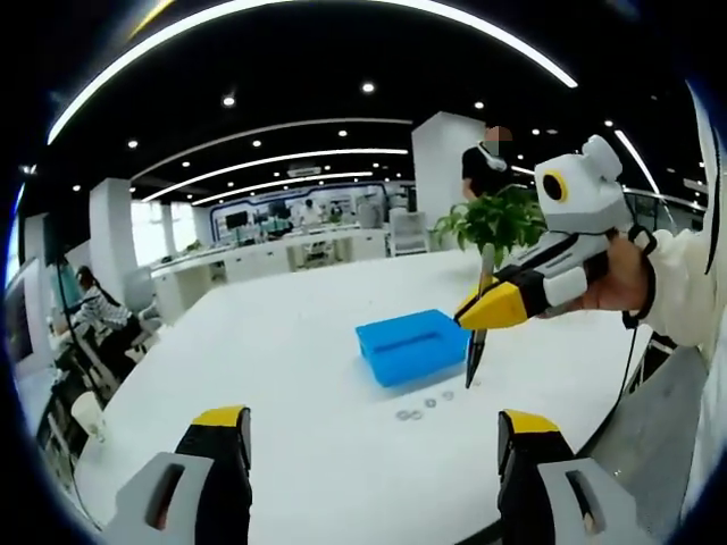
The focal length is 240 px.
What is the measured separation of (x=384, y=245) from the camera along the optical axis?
2.823m

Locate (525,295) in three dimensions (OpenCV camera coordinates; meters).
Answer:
(0.098, 0.000, 0.138)

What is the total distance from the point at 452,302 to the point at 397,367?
343 millimetres

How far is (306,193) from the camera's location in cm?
515.2

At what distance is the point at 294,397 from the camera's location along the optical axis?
321 mm

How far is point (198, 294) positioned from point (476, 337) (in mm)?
3734

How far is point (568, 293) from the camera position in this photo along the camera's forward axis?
123 millimetres

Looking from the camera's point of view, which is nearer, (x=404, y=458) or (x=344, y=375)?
(x=404, y=458)

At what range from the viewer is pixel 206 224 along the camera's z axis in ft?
16.234

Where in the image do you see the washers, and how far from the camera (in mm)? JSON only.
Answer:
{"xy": [428, 403], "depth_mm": 299}

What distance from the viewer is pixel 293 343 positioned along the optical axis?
1.571 feet

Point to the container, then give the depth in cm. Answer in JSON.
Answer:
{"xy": [411, 345], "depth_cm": 43.5}

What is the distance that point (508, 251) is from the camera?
0.678m

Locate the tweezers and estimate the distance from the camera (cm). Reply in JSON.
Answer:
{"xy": [474, 355], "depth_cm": 17.5}

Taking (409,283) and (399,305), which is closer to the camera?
(399,305)

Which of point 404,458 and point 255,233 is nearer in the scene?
point 404,458

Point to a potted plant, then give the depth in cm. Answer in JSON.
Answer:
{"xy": [501, 223], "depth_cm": 63.1}

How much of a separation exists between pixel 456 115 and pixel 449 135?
42.2cm

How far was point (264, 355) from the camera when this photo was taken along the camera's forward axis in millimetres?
434

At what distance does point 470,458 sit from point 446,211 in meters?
3.324

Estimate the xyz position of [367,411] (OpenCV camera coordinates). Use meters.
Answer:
(-0.014, 0.155, 0.295)
